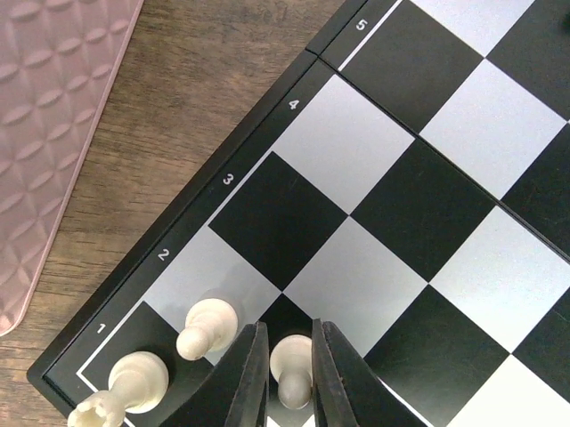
Which one is less deep in the scene, pixel 371,351 or pixel 147,166?
Pixel 371,351

How far away does pixel 292,94 sit from the point where this was shot? (Unit: millimeters)
Roughly 111 mm

Need depth of pixel 339,205 from the camera. (Unit: millimeters)
Roughly 108 mm

Range to pixel 86,38? (Unit: millimeters)
Roughly 113 mm

What's the depth to pixel 427,179? (Unit: millimeters)
Roughly 107 mm

Could you tell me how far apart pixel 339,205 and pixel 427,179 really are? (Unit: millimeters)
Roughly 28 mm

Work out how far pixel 52,197 is from the camera's viewpoint. (Unit: millimeters)
Roughly 123 mm

